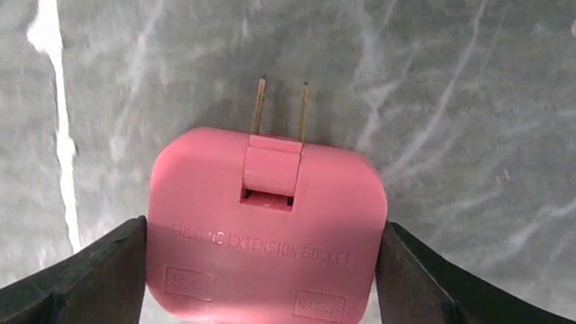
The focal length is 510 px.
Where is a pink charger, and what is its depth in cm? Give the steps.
Pixel: (267, 212)
Edges: (150, 184), (384, 228)
Size in the image = sqrt((384 - 150)**2 + (228 - 184)**2) = 238 px
True size ~ 6.3 cm
Distance = focal length * true size / size in the image = 510 * 6.3 / 238 = 13.5 cm
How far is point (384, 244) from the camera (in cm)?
13.1
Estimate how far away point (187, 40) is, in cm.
14.5
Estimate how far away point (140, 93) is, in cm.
15.0
